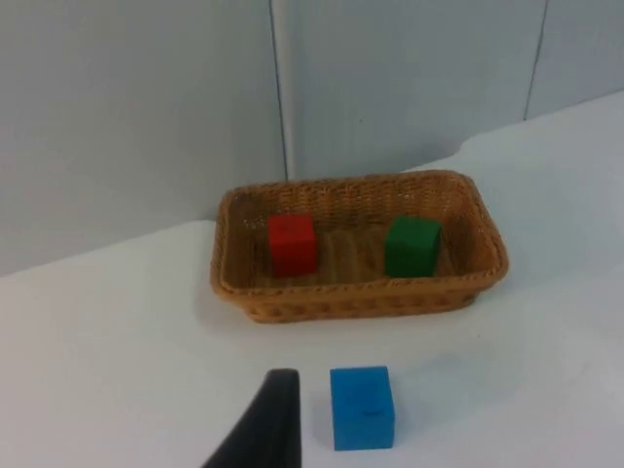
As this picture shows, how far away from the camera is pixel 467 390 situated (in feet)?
1.784

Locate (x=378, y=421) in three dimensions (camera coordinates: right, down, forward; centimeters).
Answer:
(5.0, 13.9, 47.3)

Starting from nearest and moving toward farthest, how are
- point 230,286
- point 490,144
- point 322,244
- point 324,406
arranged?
point 324,406 → point 230,286 → point 322,244 → point 490,144

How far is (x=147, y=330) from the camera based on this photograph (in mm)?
613

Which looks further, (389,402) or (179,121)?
(179,121)

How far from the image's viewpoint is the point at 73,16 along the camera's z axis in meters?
0.563

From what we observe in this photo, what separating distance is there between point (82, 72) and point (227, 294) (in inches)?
10.44

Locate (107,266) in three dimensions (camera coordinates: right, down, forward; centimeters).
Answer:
(-23.8, 2.5, 69.1)

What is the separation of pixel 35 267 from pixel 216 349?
0.259 m

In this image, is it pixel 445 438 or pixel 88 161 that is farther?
pixel 88 161

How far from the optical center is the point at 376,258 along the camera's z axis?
0.671 metres

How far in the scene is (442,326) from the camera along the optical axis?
605 millimetres

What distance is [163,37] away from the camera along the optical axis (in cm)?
61.1

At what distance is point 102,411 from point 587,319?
474 mm

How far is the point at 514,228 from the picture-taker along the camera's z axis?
2.374 feet

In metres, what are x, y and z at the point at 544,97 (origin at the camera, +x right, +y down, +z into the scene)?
(0.349, -0.226, 0.919)

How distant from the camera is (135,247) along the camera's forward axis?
718 millimetres

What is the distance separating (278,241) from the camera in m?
0.620

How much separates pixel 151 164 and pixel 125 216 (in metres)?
0.074

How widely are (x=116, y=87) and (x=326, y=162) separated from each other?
28.7 centimetres

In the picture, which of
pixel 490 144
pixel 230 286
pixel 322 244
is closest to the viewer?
pixel 230 286

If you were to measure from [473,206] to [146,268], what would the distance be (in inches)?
14.69

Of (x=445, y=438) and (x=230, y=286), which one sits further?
(x=230, y=286)
